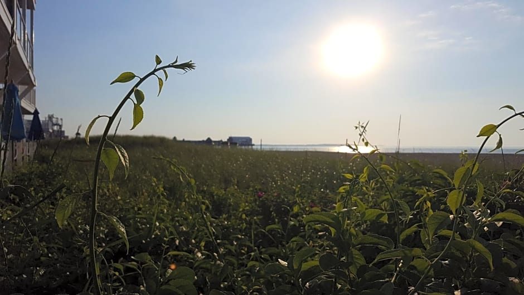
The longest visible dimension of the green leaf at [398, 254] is 10 cm.
